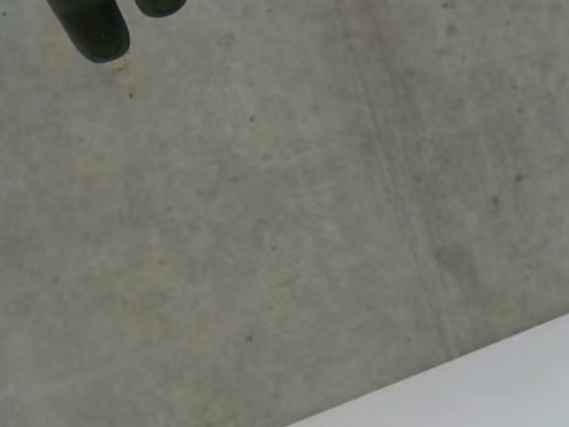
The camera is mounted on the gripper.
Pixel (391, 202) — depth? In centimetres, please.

68.7 centimetres

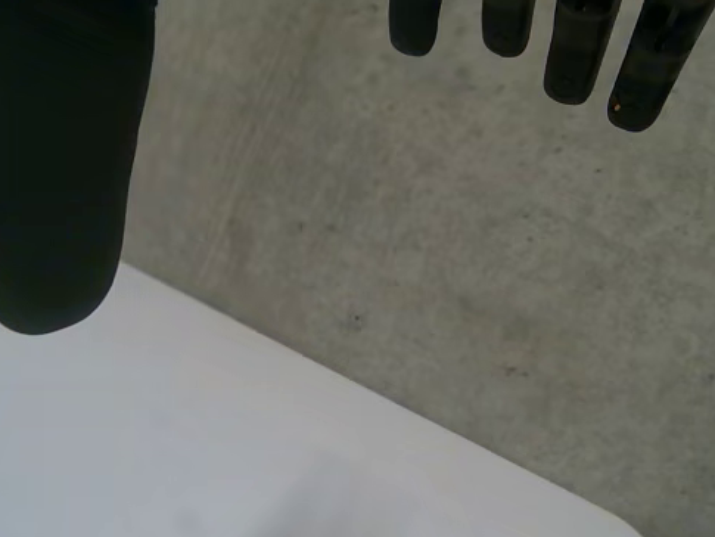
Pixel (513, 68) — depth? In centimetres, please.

64.2 centimetres

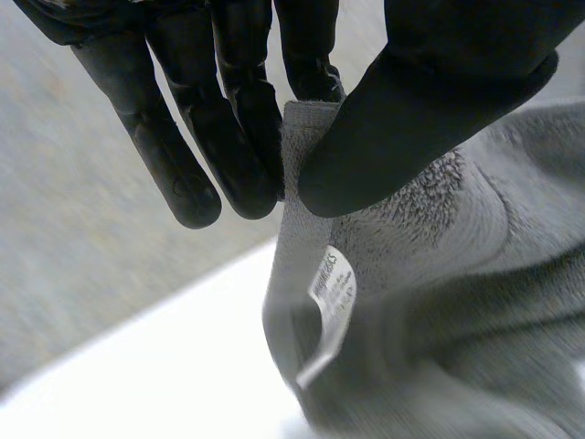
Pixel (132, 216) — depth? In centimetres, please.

63.7 centimetres

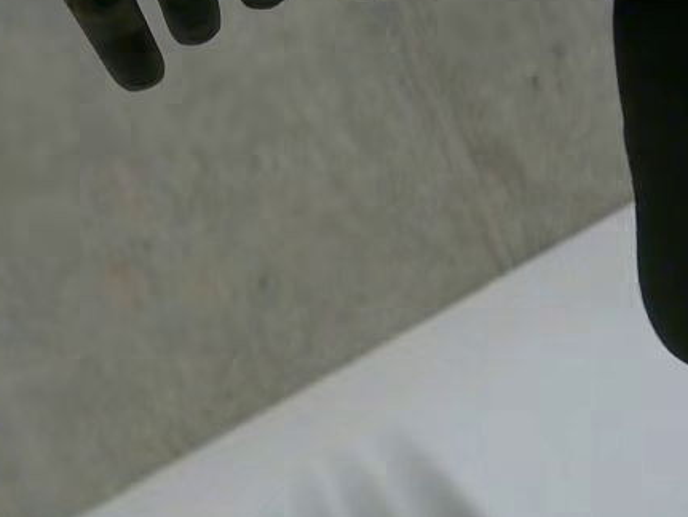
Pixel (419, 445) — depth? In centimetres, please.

38.7 centimetres

